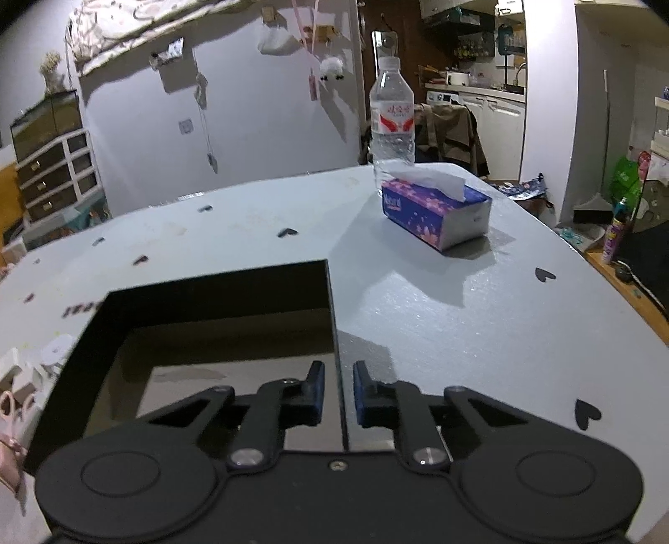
Query: Distance from camera: which is greater, point (376, 266) or point (273, 161)?
[A] point (376, 266) [B] point (273, 161)
Result: B
Query: Distance from camera: which is greater, point (435, 438) or point (529, 207)?
[A] point (435, 438) [B] point (529, 207)
Result: B
Query: Distance from camera: which is greater, point (295, 196) or point (321, 256)?
[A] point (321, 256) [B] point (295, 196)
Result: B
Query: Estimate how far from the lens point (568, 348) is.
[A] 102 millimeters [B] 209 millimeters
Result: B
